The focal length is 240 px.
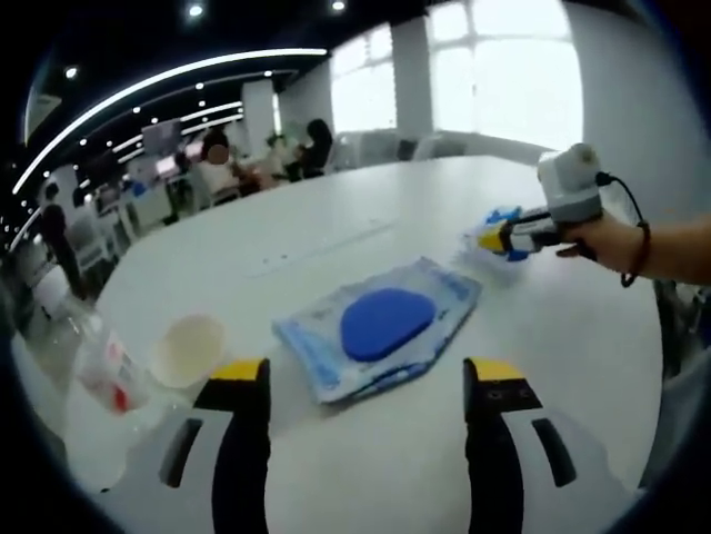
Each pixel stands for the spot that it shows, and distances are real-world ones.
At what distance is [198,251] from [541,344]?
0.622 metres

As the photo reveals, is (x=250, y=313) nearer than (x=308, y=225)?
Yes

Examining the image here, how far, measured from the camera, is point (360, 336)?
21.8 cm

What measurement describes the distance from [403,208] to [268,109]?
5.456 m

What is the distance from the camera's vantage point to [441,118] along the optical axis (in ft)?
7.580

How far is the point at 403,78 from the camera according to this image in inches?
92.56

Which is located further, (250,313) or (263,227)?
(263,227)

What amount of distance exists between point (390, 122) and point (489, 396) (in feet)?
11.596

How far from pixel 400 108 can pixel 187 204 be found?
125.90 inches

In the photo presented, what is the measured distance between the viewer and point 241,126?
426.3 centimetres

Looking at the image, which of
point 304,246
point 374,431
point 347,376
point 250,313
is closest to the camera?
point 374,431

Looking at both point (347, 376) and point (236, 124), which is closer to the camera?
point (347, 376)

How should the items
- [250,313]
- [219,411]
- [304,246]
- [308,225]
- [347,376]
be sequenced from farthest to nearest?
[308,225], [304,246], [250,313], [347,376], [219,411]

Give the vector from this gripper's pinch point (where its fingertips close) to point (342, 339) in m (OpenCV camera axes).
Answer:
(-0.019, 0.025, 0.091)

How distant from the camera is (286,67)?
360.8cm

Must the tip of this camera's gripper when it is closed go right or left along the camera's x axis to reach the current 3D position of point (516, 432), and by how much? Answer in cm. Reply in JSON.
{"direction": "right", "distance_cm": 4.9}

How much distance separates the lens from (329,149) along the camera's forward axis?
7.506ft

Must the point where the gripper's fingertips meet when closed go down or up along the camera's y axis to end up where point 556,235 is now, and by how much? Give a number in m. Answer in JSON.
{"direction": "up", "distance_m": 0.078}

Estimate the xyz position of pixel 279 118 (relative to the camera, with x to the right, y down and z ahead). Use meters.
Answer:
(-2.344, -3.888, 5.315)

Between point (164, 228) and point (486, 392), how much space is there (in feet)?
3.248

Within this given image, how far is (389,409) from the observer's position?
0.531 feet

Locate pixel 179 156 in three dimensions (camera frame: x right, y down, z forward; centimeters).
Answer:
(-235.1, -132.0, 207.5)

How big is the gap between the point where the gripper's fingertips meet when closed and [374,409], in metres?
0.080

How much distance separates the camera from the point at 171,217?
99.13 inches

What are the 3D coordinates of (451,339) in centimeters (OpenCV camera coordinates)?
(8.8, 8.0, 21.8)

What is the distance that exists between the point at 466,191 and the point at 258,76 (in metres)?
5.452

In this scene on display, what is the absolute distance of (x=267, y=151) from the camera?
2.818 metres
